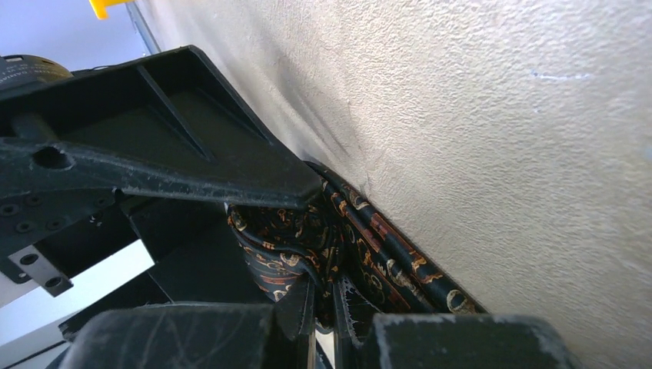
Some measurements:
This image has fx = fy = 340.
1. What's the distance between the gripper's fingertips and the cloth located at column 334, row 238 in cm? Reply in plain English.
The cloth located at column 334, row 238 sits 2.2 centimeters from the gripper's fingertips.
